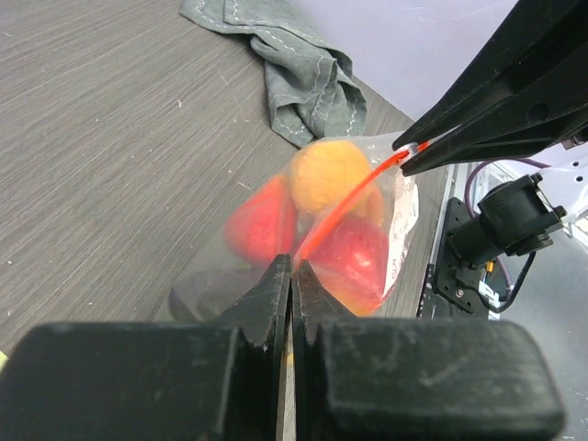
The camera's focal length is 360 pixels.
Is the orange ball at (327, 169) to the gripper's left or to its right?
right
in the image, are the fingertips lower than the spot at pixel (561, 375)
no
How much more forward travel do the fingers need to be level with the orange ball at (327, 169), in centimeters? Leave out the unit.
10.4
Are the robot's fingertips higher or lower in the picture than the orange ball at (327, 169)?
lower
